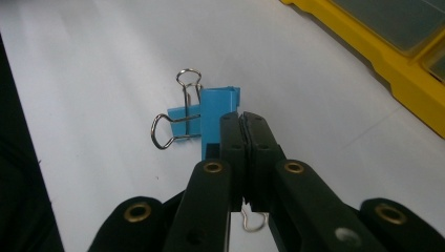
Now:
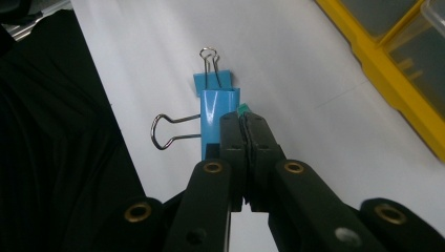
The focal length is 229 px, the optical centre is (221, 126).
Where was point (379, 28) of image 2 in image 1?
[414, 37]
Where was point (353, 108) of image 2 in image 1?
[393, 143]
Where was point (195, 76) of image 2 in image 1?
[170, 111]
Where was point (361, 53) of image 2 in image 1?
[390, 71]
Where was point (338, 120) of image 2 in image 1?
[378, 161]
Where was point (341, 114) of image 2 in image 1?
[380, 153]
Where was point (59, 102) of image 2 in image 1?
out of view
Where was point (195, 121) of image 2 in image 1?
[173, 178]
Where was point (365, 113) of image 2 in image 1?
[412, 149]
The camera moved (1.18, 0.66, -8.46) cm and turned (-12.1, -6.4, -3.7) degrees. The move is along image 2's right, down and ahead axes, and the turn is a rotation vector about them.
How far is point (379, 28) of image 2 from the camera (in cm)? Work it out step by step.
In image 1: (414, 37)
Lens distortion: small
Without the rotation = (414, 37) rotated by (12.1, 6.4, 3.7) degrees = (499, -23)
Disparity in x = 499 − 379 = 120 px
Pixels from centre = 499 − 221 = 278 px
Depth = (focal length × move right − pixels from centre × move ahead) ÷ disparity = (229 × 1.18 − 278 × (-8.46)) ÷ 120 = (270.22 − (-2351.88)) ÷ 120 = 2622.1 ÷ 120 = 21.9 cm
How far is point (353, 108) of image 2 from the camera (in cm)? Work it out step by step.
In image 1: (393, 143)
Lens distortion: small
Without the rotation = (393, 143) rotated by (12.1, 6.4, 3.7) degrees = (437, 107)
Disparity in x = 437 − 353 = 84 px
Pixels from centre = 437 − 221 = 216 px
Depth = (focal length × move right − pixels from centre × move ahead) ÷ disparity = (229 × 1.18 − 216 × (-8.46)) ÷ 84 = (270.22 − (-1827.36)) ÷ 84 = 2097.58 ÷ 84 = 25.0 cm
